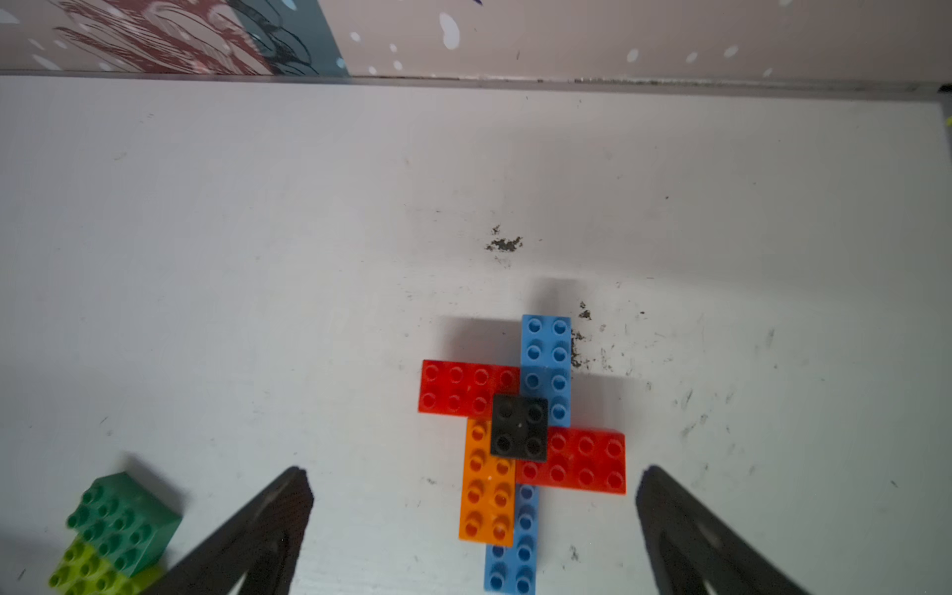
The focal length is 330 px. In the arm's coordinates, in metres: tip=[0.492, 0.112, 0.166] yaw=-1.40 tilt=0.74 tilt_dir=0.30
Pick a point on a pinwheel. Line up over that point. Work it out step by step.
Pinwheel: pixel (526, 466)
Going straight down, the gripper lands at: (494, 440)
Offset right in the picture: about 0.018 m
Offset up in the picture: about -0.015 m
Picture right, in the arm's axes = (cos(yaw), sin(yaw)) = (cos(-1.40), sin(-1.40)) = (0.170, -0.985)
Picture up, in the arm's axes = (-sin(yaw), cos(yaw)) = (0.985, 0.170)
Move = offset right * picture right + offset up * picture up = 0.018 * (0.170, -0.985) + (-0.015) * (0.985, 0.170) = (-0.012, -0.020) m
New position = tip + move = (0.492, 0.112) + (-0.012, -0.020) = (0.480, 0.092) m
Length of the move = sqrt((-0.012)^2 + (-0.020)^2) = 0.023 m
Already lined up (within 0.02 m)? 0.023 >= 0.02, so no
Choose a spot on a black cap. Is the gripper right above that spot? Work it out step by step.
Black cap: pixel (519, 428)
Going straight down, the gripper lands at: (494, 440)
Offset right in the picture: about 0.014 m
Offset up in the picture: about 0.007 m
Picture right, in the arm's axes = (cos(yaw), sin(yaw)) = (cos(-1.40), sin(-1.40)) = (0.170, -0.985)
Picture up, in the arm's axes = (-sin(yaw), cos(yaw)) = (0.985, 0.170)
Move = offset right * picture right + offset up * picture up = 0.014 * (0.170, -0.985) + 0.007 * (0.985, 0.170) = (0.009, -0.013) m
New position = tip + move = (0.492, 0.112) + (0.009, -0.013) = (0.501, 0.099) m
Length of the move = sqrt(0.009^2 + (-0.013)^2) = 0.016 m
Lined up (within 0.02 m)? 0.016 < 0.02, so yes
